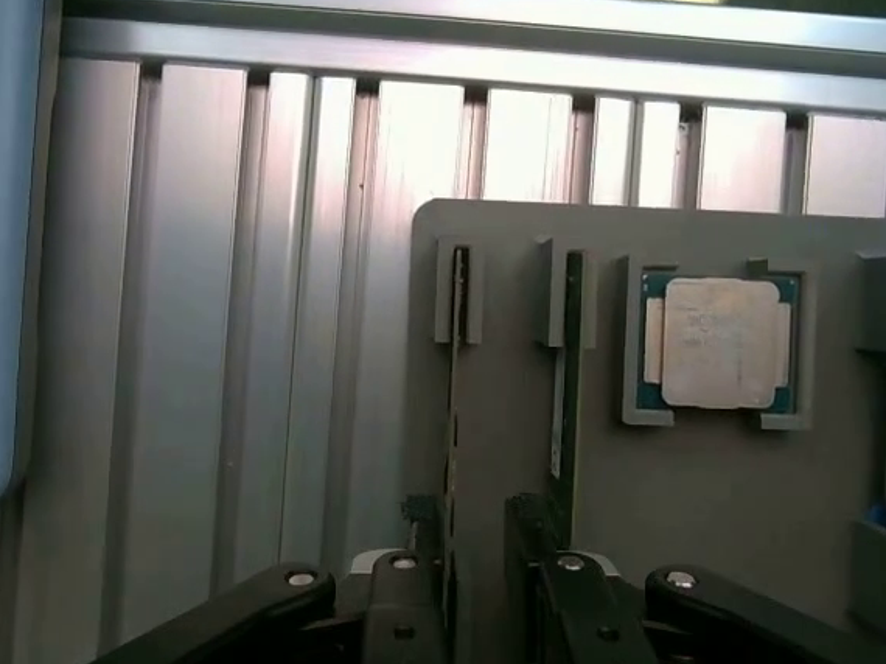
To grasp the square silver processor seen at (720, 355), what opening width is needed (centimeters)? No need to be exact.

4 centimeters

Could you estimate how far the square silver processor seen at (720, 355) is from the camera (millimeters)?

202 millimeters

